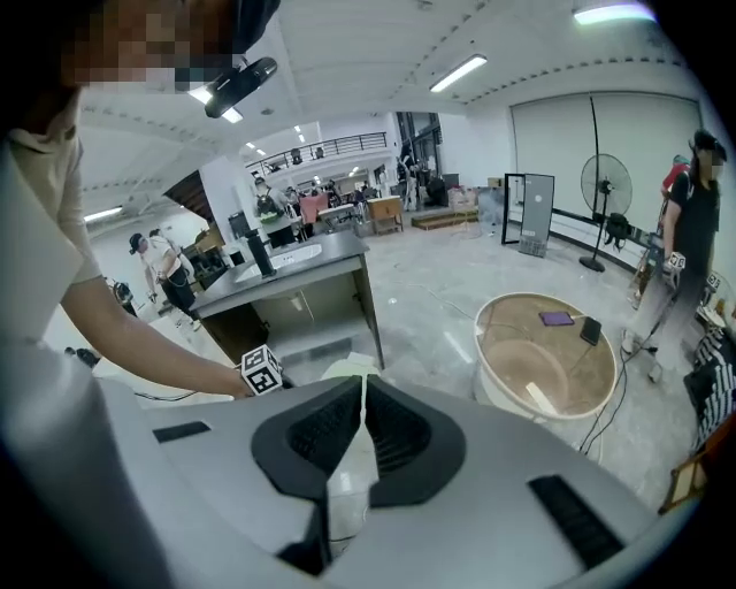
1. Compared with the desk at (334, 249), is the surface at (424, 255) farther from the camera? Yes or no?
yes
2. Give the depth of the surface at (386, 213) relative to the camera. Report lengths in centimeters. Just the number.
347.6
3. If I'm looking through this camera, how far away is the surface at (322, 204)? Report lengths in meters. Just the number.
3.590
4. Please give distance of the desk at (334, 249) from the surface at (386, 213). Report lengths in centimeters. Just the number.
314.3
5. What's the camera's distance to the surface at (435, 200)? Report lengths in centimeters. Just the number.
446.9
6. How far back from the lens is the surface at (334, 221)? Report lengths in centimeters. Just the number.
399.4
